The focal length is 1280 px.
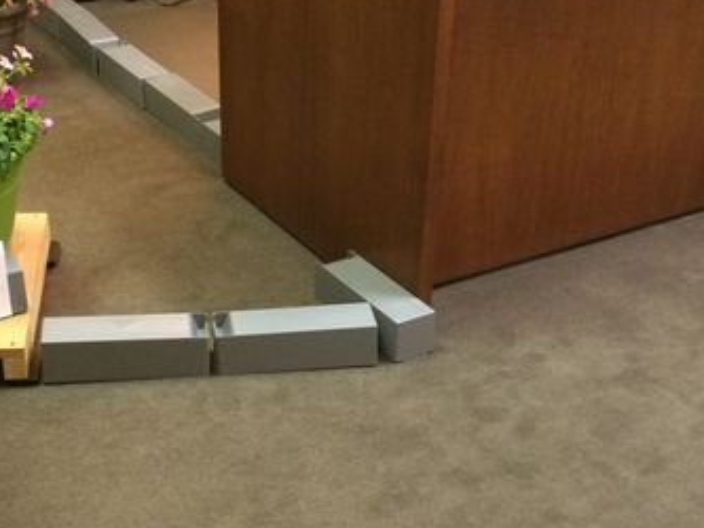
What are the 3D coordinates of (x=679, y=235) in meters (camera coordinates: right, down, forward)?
(0.70, -0.06, 2.75)

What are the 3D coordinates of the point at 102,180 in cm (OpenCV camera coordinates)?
(-56, -19, 291)

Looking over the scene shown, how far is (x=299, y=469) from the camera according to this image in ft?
6.54

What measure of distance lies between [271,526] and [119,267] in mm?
849

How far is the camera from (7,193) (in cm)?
224

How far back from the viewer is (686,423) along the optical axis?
2142 mm

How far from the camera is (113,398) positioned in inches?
84.8

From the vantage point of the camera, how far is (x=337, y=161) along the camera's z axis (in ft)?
8.17

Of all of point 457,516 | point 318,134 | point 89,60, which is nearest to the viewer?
point 457,516

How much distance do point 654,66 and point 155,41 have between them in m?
1.69

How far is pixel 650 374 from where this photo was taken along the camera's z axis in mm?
2269

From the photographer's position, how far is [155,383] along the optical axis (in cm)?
220

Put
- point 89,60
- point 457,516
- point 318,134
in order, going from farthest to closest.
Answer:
point 89,60 > point 318,134 > point 457,516

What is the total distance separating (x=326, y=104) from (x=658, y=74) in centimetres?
66

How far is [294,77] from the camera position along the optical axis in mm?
2552

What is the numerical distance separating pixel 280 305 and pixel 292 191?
1.06 ft

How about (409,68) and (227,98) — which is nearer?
(409,68)

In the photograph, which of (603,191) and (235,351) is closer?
(235,351)

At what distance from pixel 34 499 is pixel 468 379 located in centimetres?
77

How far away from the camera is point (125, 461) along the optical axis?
2.00 meters

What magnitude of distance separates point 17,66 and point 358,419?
913 mm

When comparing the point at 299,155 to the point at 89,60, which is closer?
the point at 299,155

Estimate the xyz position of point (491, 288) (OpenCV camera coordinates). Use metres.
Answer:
(0.27, 0.05, 2.52)
